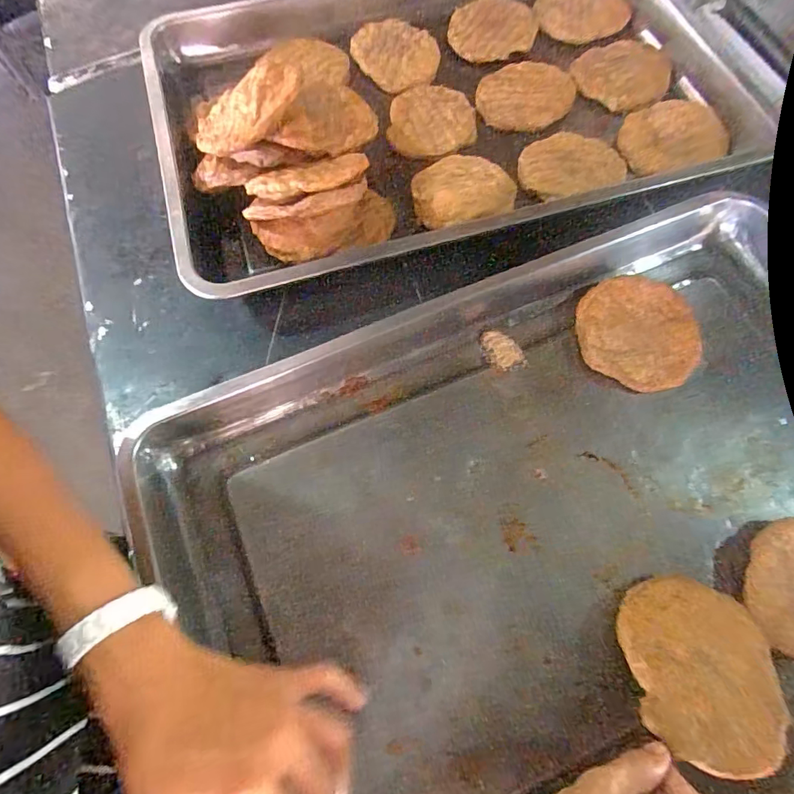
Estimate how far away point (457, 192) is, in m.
0.459
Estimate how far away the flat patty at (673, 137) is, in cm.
49.8
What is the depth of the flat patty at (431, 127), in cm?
51.9
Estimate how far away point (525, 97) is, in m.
0.529
